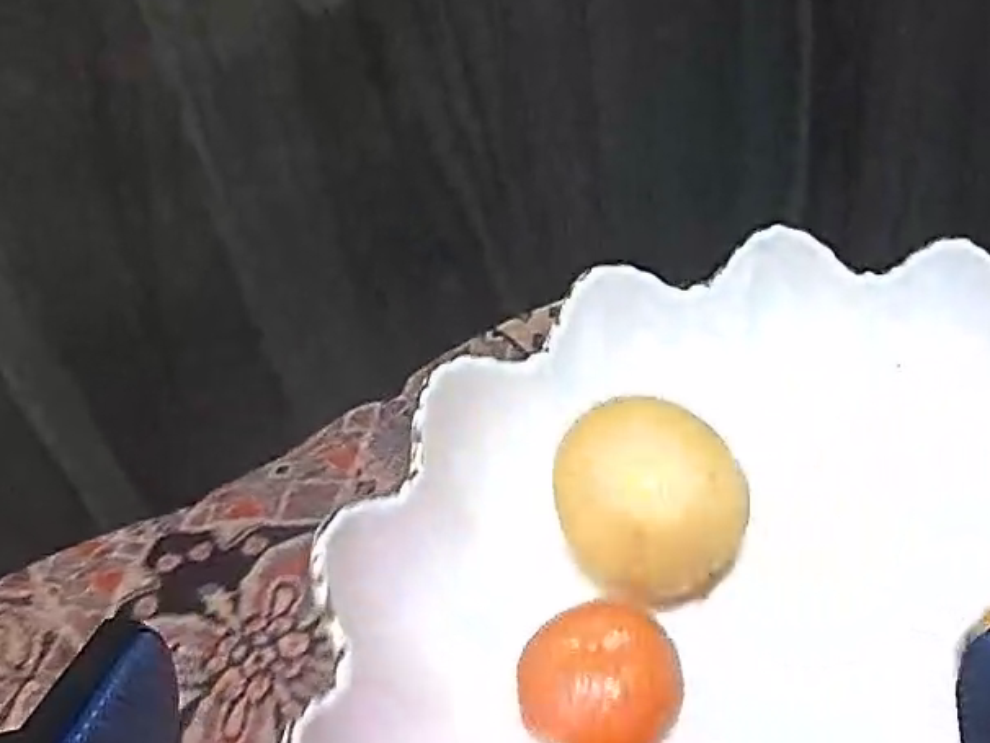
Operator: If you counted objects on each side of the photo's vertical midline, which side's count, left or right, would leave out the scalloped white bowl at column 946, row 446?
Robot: left
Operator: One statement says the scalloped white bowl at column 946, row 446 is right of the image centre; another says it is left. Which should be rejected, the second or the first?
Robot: the second
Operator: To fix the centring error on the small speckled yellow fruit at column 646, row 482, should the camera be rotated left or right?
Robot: right
